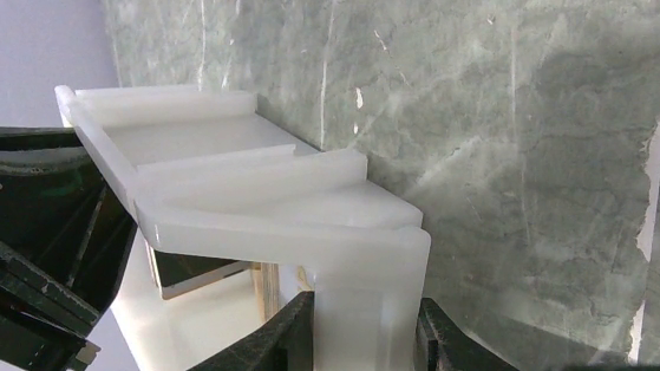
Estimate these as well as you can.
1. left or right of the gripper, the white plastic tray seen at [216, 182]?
Left
